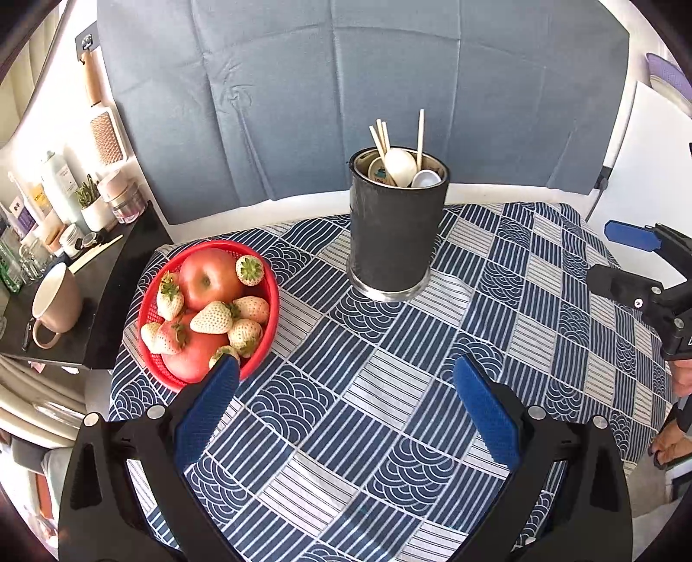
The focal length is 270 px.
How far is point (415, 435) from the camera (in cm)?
23.6
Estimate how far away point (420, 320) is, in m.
0.323
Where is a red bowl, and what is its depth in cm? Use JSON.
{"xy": [267, 289], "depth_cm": 27.2}
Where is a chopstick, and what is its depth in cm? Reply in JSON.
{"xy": [419, 154], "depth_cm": 27.7}
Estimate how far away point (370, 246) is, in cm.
29.3
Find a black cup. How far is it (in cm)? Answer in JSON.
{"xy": [395, 223], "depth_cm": 25.5}
